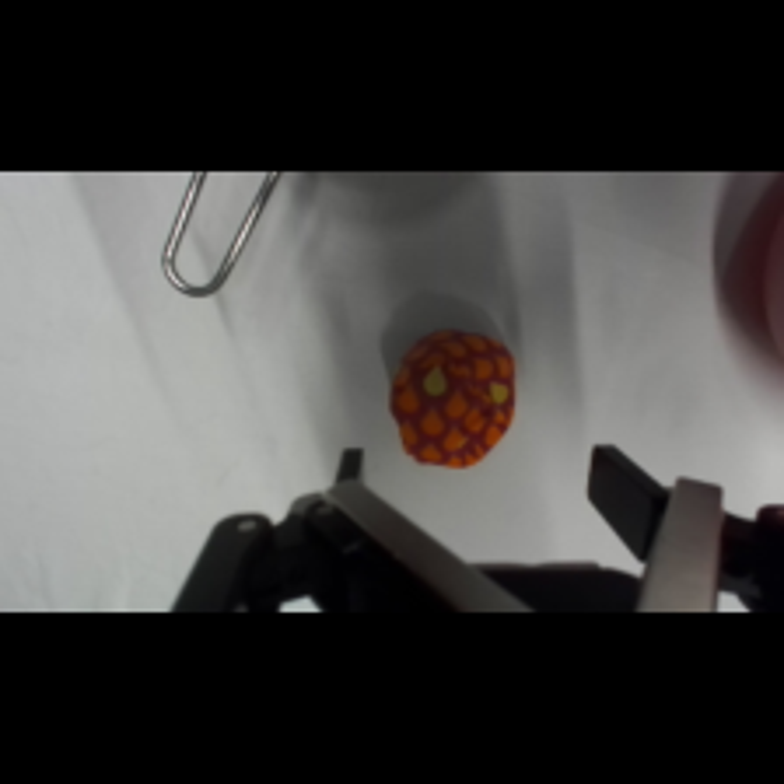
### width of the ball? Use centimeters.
6 centimetres

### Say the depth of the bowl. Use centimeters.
22 centimetres

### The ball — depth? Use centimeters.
19 centimetres

